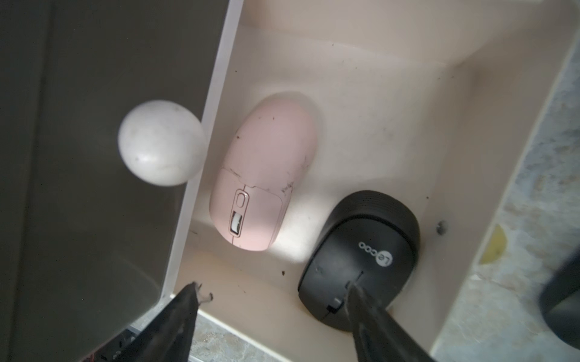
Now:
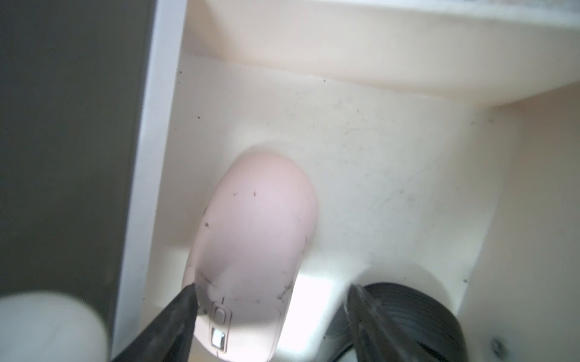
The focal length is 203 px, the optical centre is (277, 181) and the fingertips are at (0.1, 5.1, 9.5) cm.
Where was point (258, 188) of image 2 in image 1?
[276, 116]
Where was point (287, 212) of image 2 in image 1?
[295, 135]
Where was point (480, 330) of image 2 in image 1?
[429, 221]
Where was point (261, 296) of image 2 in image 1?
[271, 186]
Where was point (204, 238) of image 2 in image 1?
[236, 145]
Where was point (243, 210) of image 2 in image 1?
[264, 128]
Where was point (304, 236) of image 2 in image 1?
[305, 154]
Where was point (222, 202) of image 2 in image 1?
[250, 123]
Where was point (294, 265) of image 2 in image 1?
[296, 171]
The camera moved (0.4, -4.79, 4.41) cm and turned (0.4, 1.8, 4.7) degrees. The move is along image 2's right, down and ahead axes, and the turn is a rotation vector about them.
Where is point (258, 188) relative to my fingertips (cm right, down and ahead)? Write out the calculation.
In image 1: (276, 116)
Lens distortion: small, but non-square pixels can throw off triangulation
Depth by eye ≈ 9.8 cm
Right of the camera = (x − centre x) × depth ÷ focal length = (258 − 277) × 9.8 ÷ 203 = -0.9 cm
Down from the camera = (y − centre y) × depth ÷ focal length = (188 − 181) × 9.8 ÷ 203 = 0.3 cm
Offset = (right, down, depth) − fingertips = (-0.9, 0.3, 9.8) − (0.1, 5.1, 9.5) = (-1.0, -4.8, 0.3) cm
Between the fingers? no
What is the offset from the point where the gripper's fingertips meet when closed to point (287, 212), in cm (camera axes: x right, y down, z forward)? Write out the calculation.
In image 1: (295, 135)
Lens distortion: small, but non-square pixels can throw off triangulation
Depth by eye ≈ 9.8 cm
Right of the camera = (x − centre x) × depth ÷ focal length = (287 − 277) × 9.8 ÷ 203 = 0.5 cm
Down from the camera = (y − centre y) × depth ÷ focal length = (212 − 181) × 9.8 ÷ 203 = 1.5 cm
Offset = (right, down, depth) − fingertips = (0.5, 1.5, 9.8) − (0.1, 5.1, 9.5) = (0.4, -3.6, 0.3) cm
Between the fingers? no
